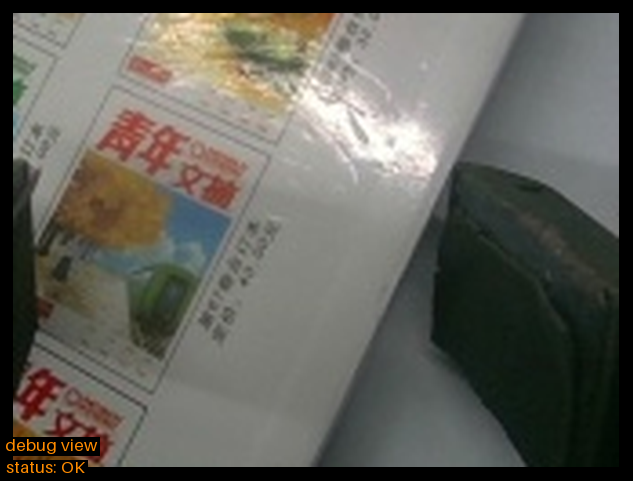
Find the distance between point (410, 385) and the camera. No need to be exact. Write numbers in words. twelve centimetres
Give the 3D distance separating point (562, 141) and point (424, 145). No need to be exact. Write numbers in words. three centimetres
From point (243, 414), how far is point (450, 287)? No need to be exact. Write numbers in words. three centimetres
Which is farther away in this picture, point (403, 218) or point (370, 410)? point (370, 410)
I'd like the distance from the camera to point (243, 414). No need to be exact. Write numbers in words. nine centimetres
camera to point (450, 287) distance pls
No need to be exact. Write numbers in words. nine centimetres
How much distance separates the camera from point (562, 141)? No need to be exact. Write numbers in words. twelve centimetres
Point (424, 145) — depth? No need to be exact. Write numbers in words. ten centimetres
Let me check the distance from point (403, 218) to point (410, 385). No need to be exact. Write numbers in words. three centimetres
